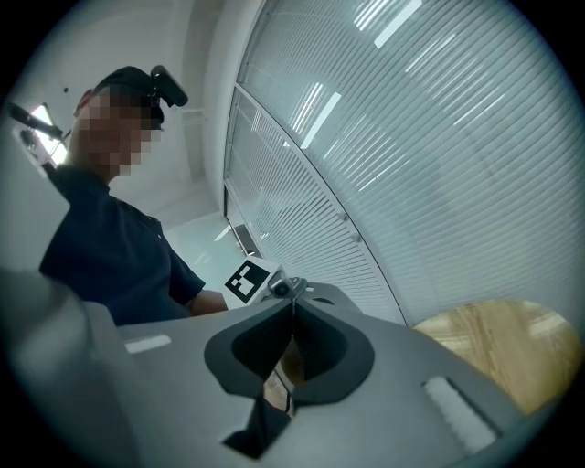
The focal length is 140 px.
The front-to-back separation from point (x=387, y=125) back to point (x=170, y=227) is 1786 mm.
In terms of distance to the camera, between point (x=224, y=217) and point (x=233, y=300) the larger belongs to point (x=224, y=217).
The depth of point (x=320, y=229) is 695 mm.
